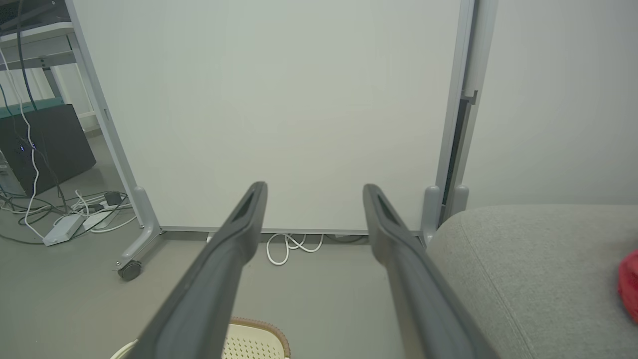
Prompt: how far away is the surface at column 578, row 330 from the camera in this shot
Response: Roughly 203 mm

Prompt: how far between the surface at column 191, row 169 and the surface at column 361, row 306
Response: Roughly 642 mm

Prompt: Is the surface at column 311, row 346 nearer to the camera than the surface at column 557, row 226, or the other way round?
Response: The surface at column 557, row 226

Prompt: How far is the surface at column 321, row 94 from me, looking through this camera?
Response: Roughly 619 mm

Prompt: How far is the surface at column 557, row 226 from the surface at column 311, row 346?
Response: Roughly 524 mm

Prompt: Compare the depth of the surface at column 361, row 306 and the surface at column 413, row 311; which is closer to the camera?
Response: The surface at column 413, row 311

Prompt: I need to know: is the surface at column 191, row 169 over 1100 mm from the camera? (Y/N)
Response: N

